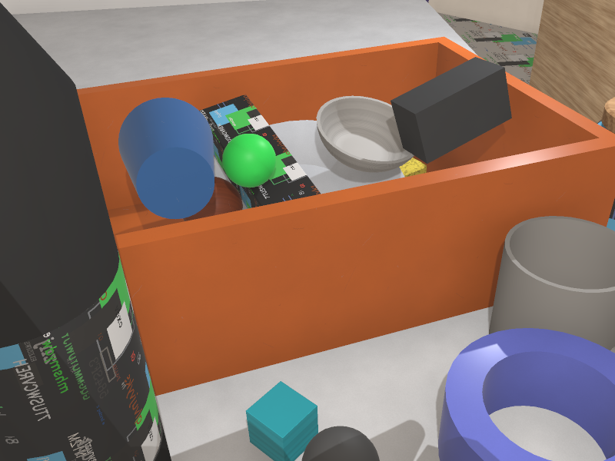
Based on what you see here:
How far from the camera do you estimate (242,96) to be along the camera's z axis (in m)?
0.543

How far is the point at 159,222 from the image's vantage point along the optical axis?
57.6 centimetres

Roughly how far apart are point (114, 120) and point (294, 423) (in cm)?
33.4

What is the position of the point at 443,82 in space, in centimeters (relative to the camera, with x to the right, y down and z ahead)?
(10.5, -11.5, 48.1)

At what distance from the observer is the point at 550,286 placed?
0.365 meters

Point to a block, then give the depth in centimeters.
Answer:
(452,108), 46.7 centimeters

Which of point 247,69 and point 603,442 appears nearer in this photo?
point 603,442

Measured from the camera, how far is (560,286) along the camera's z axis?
1.190 ft

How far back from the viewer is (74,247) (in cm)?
23.2

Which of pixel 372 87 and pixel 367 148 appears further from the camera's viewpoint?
pixel 372 87

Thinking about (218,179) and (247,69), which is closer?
(218,179)

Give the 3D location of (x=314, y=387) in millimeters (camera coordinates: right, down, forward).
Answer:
(5, 104, 409)

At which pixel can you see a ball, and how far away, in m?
(249, 160), 0.440 m

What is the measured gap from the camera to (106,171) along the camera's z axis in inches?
22.68

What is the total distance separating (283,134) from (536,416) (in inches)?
12.54

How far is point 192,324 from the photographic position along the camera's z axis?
38.6 centimetres

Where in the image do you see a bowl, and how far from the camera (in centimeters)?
[361, 134], 54.6 centimeters

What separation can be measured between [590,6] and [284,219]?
1011 millimetres

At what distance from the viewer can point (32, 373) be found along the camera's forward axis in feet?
0.789

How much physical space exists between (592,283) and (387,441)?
0.610 feet
